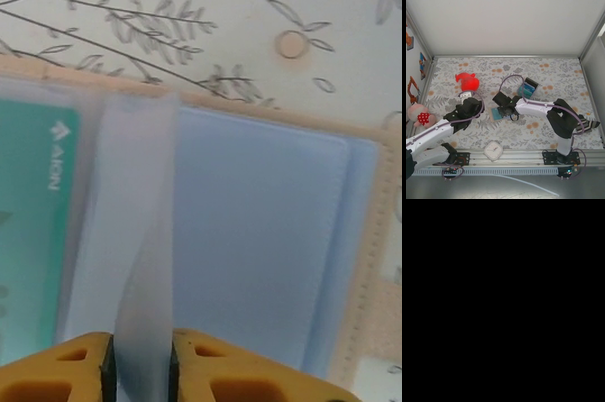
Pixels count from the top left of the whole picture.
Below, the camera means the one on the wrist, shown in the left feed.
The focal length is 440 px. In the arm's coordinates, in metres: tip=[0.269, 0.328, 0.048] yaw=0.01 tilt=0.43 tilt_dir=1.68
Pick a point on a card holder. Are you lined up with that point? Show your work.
Card holder: pixel (261, 228)
Spot straight below the gripper: (141, 353)
Error right in the image ~ 0.033 m
Error up in the image ~ 0.023 m
Image right, in the arm's axes = (cos(yaw), sin(yaw)) = (cos(0.01), sin(0.01)) = (1.000, 0.010)
Image up, in the arm's axes = (-sin(yaw), cos(yaw)) = (-0.010, 1.000)
Move = error right * image right + error up * image up = 0.033 * (1.000, 0.010) + 0.023 * (-0.010, 1.000) = (0.033, 0.023) m
Goal = tip + move = (0.269, 0.328) + (0.033, 0.023) = (0.302, 0.351) m
Length of the move = sqrt(0.033**2 + 0.023**2) = 0.040 m
Lined up (within 0.02 m)? 0.040 >= 0.02, so no
